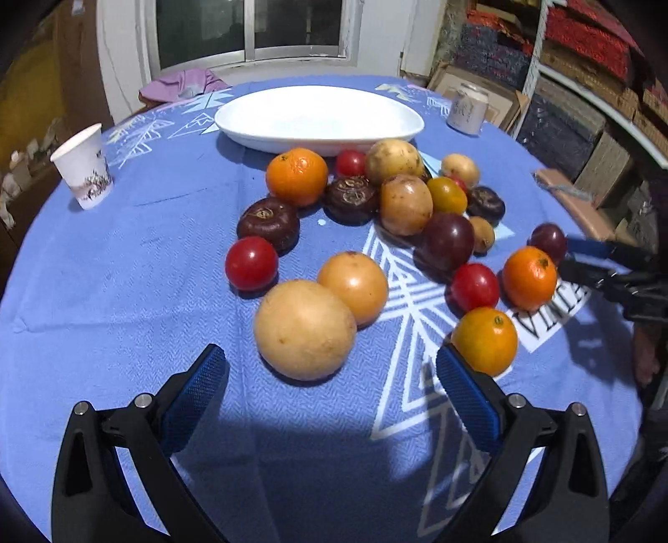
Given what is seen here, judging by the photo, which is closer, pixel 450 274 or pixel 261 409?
pixel 261 409

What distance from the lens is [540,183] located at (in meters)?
0.28

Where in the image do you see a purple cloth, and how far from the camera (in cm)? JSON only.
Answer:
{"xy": [184, 84], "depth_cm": 70.6}

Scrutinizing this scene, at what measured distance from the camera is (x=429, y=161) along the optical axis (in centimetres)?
26.7

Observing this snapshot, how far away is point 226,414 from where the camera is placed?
10.2 cm

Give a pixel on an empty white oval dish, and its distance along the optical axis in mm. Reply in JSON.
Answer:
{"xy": [317, 113], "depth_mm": 322}

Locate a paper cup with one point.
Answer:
(84,171)

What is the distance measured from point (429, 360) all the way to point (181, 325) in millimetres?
140

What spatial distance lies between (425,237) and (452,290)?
0.04m

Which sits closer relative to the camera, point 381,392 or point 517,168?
point 381,392

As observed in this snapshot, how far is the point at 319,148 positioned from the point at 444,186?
0.355 feet

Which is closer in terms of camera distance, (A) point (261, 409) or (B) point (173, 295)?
(A) point (261, 409)

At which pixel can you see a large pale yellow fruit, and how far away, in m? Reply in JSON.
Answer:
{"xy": [305, 330], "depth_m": 0.097}

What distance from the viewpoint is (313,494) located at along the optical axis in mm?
82

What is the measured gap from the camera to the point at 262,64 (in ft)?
3.19

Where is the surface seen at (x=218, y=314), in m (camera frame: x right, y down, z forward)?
(-0.063, 0.022, 0.136)

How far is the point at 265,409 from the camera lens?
10.6 centimetres

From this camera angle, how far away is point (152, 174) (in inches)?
8.87

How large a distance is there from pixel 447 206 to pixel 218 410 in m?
0.20

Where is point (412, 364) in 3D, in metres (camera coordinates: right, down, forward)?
(0.043, 0.047, 0.125)

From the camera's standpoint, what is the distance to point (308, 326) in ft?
0.32

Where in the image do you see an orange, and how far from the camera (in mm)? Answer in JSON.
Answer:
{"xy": [484, 341], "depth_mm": 100}
